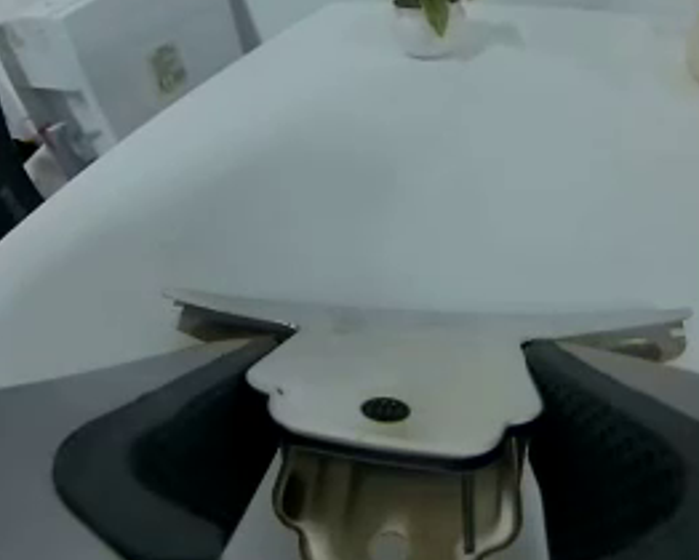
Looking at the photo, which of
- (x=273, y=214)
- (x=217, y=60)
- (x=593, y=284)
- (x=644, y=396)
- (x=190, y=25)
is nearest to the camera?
(x=644, y=396)

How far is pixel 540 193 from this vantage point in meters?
0.176

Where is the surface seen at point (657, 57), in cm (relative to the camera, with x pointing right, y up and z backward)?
(24.5, 16.1, -22.8)

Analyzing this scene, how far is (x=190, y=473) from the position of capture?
0.287ft

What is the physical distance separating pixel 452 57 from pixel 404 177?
152mm

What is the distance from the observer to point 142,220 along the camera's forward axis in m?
0.216

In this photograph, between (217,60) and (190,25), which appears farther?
(217,60)

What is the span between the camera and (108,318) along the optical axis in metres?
0.178

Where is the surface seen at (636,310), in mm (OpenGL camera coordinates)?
(104, -17, -133)

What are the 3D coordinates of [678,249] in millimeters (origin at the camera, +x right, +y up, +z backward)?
(138, 4, -140)

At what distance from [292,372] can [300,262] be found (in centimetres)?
8.0

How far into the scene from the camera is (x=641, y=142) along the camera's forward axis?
0.590 ft

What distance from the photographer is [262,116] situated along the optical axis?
0.264m

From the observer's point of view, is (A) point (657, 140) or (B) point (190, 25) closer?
(A) point (657, 140)

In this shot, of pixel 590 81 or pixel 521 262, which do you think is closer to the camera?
pixel 521 262

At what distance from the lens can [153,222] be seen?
213 mm

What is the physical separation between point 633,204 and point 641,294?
51 mm

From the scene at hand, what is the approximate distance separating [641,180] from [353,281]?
0.491 ft

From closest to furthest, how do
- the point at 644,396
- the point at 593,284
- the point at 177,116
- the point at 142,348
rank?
the point at 644,396, the point at 593,284, the point at 142,348, the point at 177,116

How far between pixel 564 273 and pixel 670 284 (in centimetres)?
4.4

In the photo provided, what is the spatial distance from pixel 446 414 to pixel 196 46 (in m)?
0.632

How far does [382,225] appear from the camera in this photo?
0.604ft

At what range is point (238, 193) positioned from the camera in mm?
216
